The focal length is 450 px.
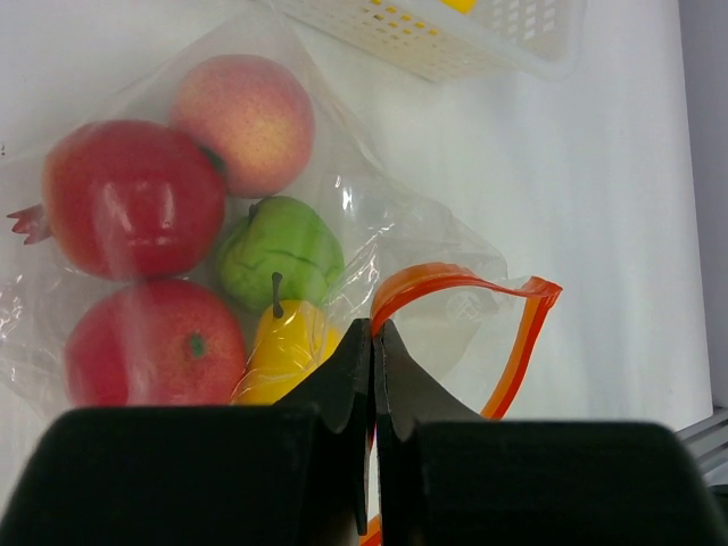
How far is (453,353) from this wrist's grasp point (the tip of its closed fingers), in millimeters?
217

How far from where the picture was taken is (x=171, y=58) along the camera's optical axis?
25.9 centimetres

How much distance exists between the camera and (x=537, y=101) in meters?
0.436

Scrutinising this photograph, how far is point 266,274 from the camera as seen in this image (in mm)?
222

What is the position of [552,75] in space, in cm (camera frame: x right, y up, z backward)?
(11.9, 12.9, -28.7)

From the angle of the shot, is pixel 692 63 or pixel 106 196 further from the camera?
pixel 692 63

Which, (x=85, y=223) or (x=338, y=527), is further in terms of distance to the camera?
(x=85, y=223)

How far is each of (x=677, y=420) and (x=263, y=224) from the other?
1.909ft

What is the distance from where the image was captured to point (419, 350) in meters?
0.334

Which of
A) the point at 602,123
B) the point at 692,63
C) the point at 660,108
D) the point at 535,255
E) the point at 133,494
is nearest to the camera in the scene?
the point at 133,494

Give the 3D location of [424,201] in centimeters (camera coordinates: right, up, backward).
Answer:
(4.3, 5.7, -35.1)

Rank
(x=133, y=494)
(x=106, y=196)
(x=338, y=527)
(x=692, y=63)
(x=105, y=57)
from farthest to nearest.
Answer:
1. (x=692, y=63)
2. (x=105, y=57)
3. (x=106, y=196)
4. (x=338, y=527)
5. (x=133, y=494)

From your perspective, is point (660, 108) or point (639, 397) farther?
point (660, 108)

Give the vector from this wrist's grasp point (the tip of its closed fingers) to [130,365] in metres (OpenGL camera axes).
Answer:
(-0.103, -0.020, -0.038)

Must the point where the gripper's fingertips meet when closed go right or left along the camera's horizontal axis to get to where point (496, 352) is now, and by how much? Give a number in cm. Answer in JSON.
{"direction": "right", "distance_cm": 10.8}

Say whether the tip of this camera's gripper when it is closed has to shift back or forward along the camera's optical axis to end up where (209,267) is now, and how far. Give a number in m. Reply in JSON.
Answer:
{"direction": "forward", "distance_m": 0.075}

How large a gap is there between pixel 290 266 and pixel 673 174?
57.9cm

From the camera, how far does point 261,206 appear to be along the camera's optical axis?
0.766 ft

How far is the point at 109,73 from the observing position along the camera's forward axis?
24.2 centimetres

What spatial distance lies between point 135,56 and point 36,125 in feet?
0.216

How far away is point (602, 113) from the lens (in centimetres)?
49.5

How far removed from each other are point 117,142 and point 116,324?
0.267ft

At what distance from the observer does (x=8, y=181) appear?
0.708 ft

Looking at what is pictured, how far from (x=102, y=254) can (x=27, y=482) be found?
0.188m

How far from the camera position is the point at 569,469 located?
0.102ft

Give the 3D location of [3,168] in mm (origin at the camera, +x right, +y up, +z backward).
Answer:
(-179, 51, -215)

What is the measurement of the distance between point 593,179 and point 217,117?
41.3 cm
